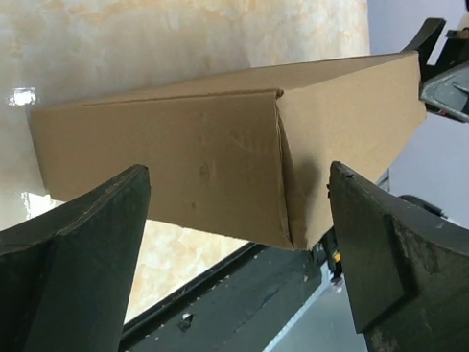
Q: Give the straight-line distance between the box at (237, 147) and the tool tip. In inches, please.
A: 0.6 in
